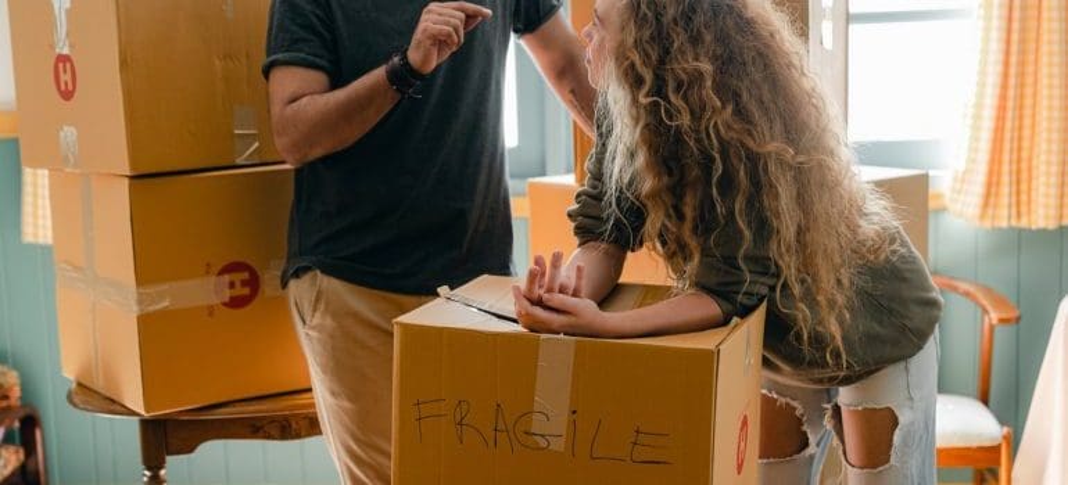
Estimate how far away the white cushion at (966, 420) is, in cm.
298.6
